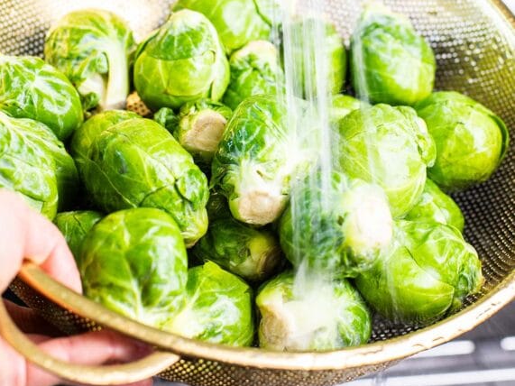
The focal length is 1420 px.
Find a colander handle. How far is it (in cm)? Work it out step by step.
Position in the image: (80, 370)
Opposite edges: (1, 335), (165, 370)
Span in pixels = √((165 - 1)² + (370 - 335)²) = 168 px
Actual span ≈ 6.7 cm
Distance = focal length · actual span / span in pixels = 1420 · 6.7 / 168 = 56.6 cm
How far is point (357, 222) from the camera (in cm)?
64.5
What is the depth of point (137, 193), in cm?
66.2
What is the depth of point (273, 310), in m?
0.65
